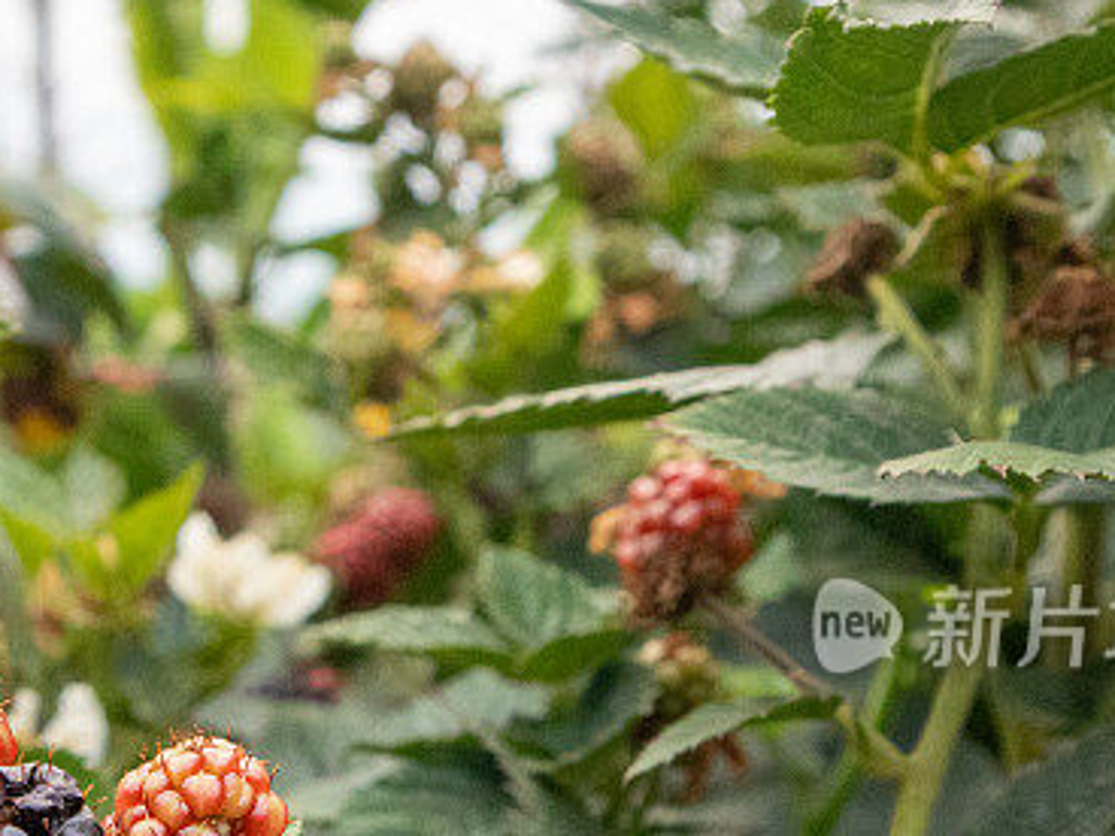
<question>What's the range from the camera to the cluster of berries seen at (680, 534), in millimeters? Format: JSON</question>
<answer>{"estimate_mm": 242}</answer>
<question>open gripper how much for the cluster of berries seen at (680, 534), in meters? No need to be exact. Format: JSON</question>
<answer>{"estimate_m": 0.02}</answer>
